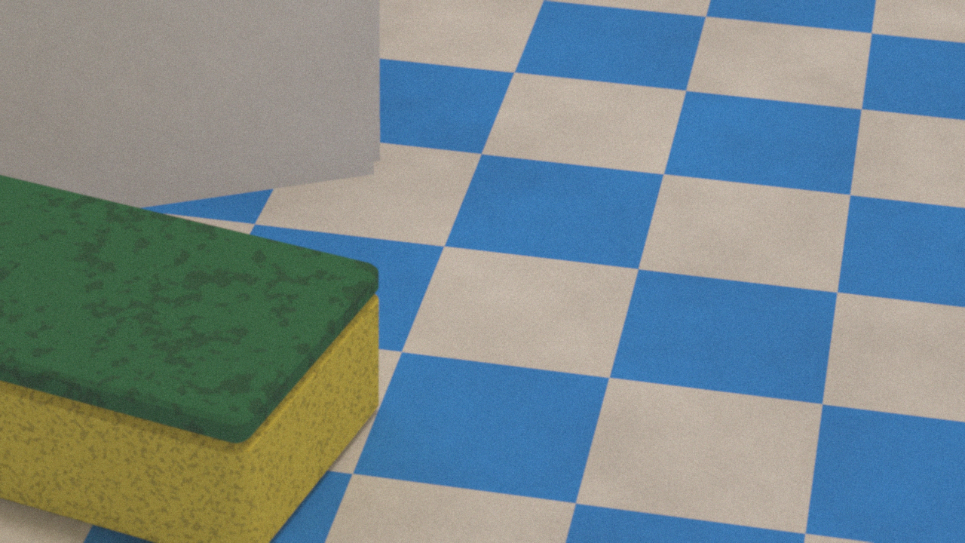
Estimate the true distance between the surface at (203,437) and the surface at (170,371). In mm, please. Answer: Best guess: 16 mm.
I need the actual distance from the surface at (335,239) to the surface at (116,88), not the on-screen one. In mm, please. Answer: Roughly 65 mm in a straight line.
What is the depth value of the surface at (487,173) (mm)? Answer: Around 635 mm.
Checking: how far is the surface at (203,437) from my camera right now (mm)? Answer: Looks like 481 mm.
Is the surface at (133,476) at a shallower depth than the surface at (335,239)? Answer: yes
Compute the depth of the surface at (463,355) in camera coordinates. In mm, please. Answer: Approximately 563 mm.
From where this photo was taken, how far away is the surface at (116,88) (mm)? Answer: It's 598 mm away.
